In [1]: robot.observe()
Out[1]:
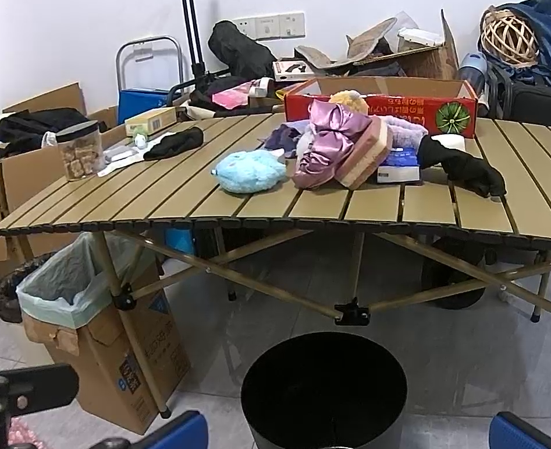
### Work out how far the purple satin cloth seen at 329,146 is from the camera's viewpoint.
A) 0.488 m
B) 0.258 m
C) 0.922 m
A

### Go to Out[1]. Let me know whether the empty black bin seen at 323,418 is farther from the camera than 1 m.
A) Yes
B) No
B

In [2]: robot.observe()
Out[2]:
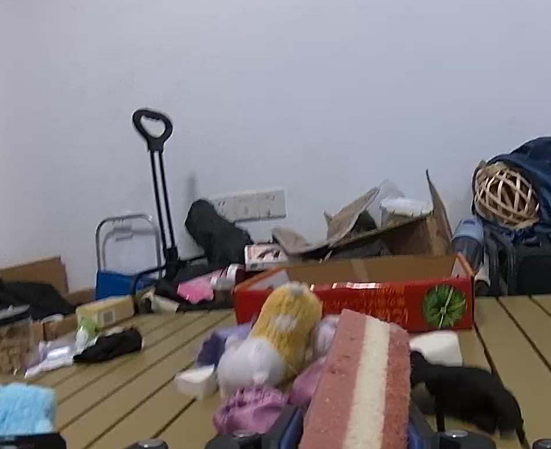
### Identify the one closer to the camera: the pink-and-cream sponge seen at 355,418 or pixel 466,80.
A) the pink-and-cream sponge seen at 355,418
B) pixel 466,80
A

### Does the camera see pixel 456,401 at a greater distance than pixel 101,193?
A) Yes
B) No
B

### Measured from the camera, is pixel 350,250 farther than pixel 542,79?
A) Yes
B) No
B

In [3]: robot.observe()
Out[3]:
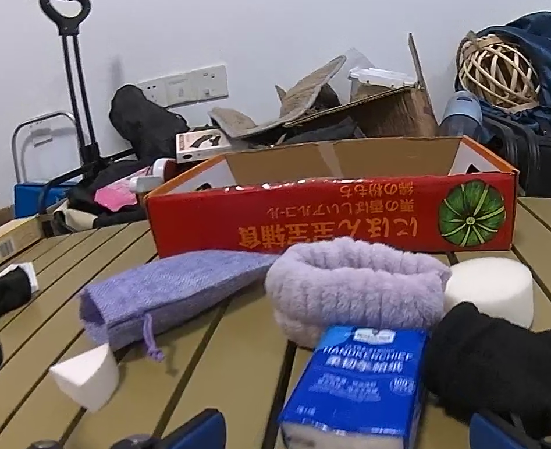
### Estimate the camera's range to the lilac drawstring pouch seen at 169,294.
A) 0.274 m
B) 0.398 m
A

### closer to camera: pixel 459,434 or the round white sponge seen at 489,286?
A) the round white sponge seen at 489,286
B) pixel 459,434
B

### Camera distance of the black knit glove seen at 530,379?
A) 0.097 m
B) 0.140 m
B

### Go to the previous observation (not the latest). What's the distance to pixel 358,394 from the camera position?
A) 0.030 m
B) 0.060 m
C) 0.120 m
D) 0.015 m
C

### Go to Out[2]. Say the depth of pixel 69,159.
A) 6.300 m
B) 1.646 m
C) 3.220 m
B

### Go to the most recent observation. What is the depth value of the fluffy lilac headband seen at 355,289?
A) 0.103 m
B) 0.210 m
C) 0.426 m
B

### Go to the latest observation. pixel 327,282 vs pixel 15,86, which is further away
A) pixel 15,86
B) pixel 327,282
A

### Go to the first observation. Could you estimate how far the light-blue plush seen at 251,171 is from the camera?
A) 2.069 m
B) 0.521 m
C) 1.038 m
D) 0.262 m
B

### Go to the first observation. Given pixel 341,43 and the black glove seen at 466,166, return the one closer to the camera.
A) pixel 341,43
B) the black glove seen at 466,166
B

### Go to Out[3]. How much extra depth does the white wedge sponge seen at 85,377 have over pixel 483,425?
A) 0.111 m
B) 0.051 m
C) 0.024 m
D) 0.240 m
A

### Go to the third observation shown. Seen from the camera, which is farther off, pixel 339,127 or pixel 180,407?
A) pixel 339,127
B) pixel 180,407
A

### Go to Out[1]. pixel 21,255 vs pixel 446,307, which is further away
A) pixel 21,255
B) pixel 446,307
A

